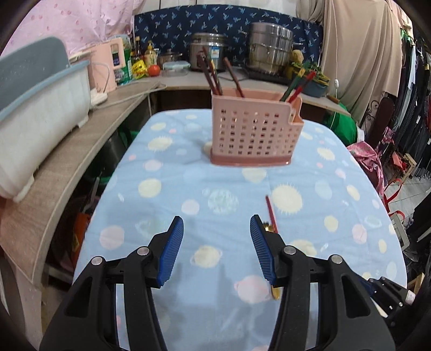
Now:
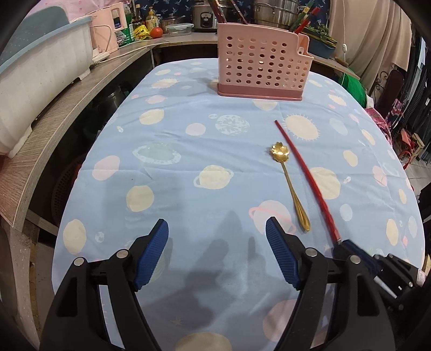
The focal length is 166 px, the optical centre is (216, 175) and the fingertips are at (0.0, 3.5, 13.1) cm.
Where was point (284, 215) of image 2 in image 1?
[263, 287]
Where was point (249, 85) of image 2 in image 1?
[240, 155]
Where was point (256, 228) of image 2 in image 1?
[239, 297]
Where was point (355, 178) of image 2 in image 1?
[333, 243]
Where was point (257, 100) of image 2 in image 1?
[247, 170]
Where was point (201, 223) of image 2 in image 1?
[196, 294]
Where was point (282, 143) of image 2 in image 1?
[268, 223]
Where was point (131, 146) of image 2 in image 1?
[133, 218]
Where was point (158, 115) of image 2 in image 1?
[155, 187]
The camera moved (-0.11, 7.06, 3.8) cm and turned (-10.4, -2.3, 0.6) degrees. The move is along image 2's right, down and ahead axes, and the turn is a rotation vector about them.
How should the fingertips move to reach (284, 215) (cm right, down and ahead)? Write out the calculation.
In image 1: (263, 287)
Lens distortion: too large to triangulate
Estimated depth: about 16.3 cm
Right of the camera: about 7.3 cm
Down from the camera: about 4.3 cm
From the fingertips = (right, down, depth) - fingertips = (7.3, 4.3, 16.3) - (0.0, 3.5, 13.1) = (7.3, 0.8, 3.2) cm
If I closed now, would that point be between the fingertips? no
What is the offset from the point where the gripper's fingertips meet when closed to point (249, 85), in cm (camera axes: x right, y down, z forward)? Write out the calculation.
In image 1: (240, 155)
Lens distortion: too large to triangulate
Estimated depth: about 27.4 cm
Right of the camera: about 6.2 cm
Down from the camera: about -16.8 cm
From the fingertips = (right, down, depth) - fingertips = (6.2, -16.8, 27.4) - (0.0, 3.5, 13.1) = (6.2, -20.3, 14.3) cm
If I closed now, would that point be between the fingertips? no
